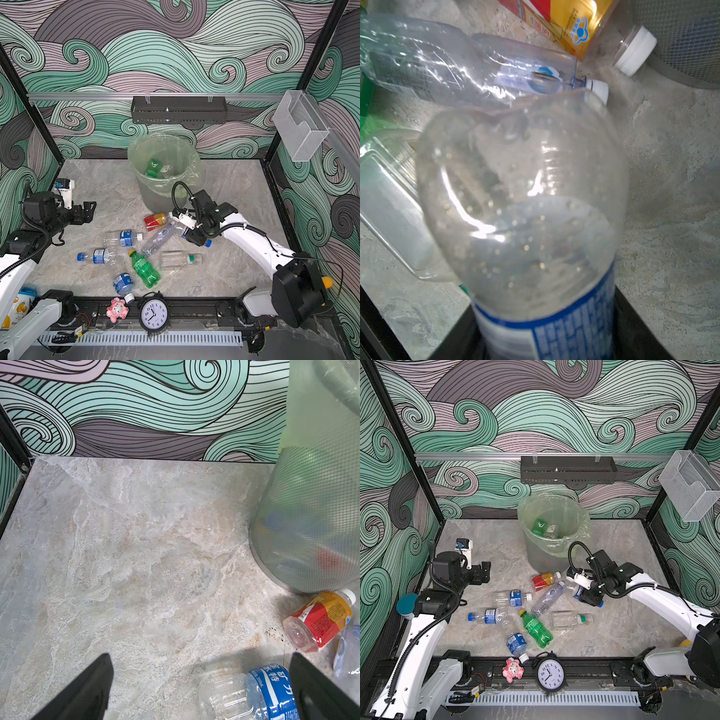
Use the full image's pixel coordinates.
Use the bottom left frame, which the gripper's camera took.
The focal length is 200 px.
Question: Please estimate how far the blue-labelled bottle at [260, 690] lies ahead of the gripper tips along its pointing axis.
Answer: ~3.6 inches

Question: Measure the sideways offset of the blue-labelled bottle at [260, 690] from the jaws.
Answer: Right 3.1 inches

